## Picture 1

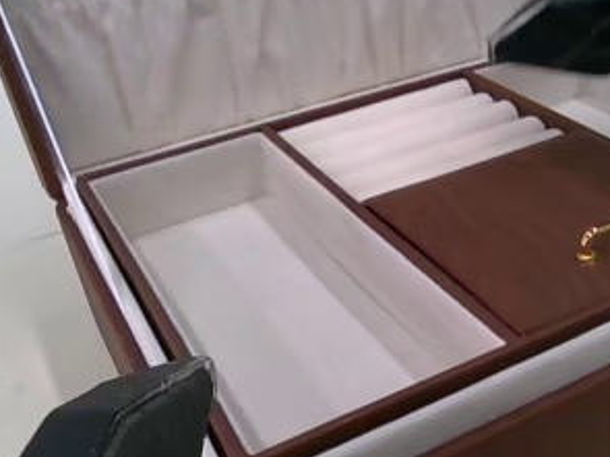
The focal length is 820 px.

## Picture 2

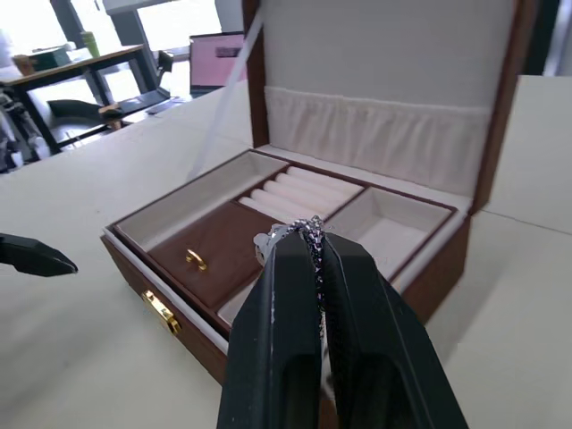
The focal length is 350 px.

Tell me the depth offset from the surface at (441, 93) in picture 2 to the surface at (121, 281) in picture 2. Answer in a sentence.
Depth-wise, the surface at (121, 281) in picture 2 exceeds the surface at (441, 93) in picture 2 by 8.4cm.
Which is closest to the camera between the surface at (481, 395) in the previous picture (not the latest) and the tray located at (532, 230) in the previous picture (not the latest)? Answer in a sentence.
In the depth comparison of the surface at (481, 395) in the previous picture (not the latest) and the tray located at (532, 230) in the previous picture (not the latest), the closer one is the surface at (481, 395) in the previous picture (not the latest).
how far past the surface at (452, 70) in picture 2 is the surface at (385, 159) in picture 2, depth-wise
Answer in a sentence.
The depth gap between the surface at (452, 70) in picture 2 and the farther surface at (385, 159) in picture 2 is 5.4cm.
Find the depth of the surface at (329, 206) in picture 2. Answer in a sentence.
Relative to the camera, the surface at (329, 206) in picture 2 sits at a depth of 25.7cm.
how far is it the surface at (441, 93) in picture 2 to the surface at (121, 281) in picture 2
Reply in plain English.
Straight-line distance, the surface at (441, 93) in picture 2 to the surface at (121, 281) in picture 2: 30.1cm.
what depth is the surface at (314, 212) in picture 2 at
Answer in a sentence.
The camera's distance to the surface at (314, 212) in picture 2 comes out to 25.2cm.
